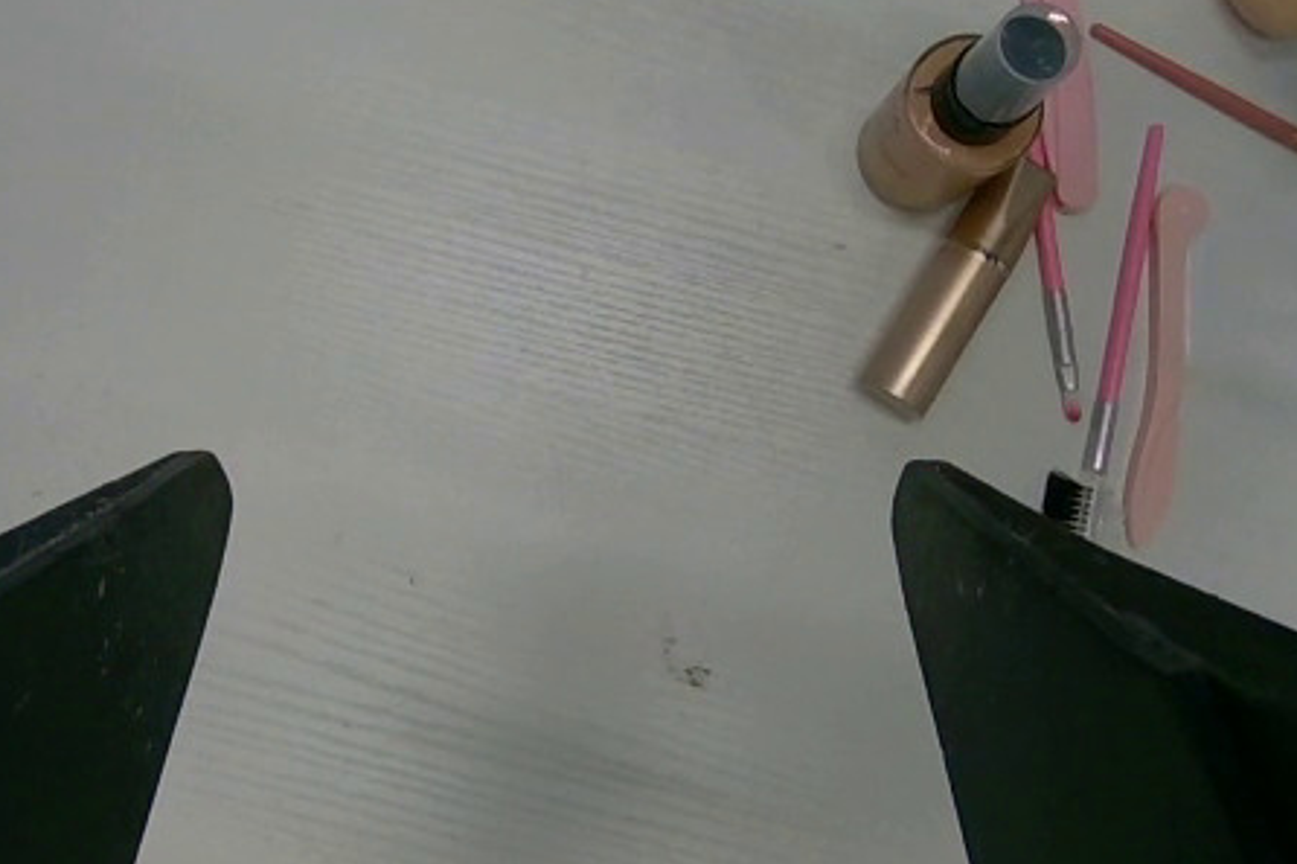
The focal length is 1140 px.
How long is the rose-gold tube at pixel <946, 304> at its longest point in cm? A rough figure will do.
Answer: around 8 cm
I'd like to know the width of the rose-gold tube at pixel <946, 304>. Answer in cm. A rough figure will do.
Answer: around 2 cm
Could you check which is nearer to the camera, the rose-gold tube at pixel <946, 304> or the tan bottle at pixel <958, 120>?
Answer: the tan bottle
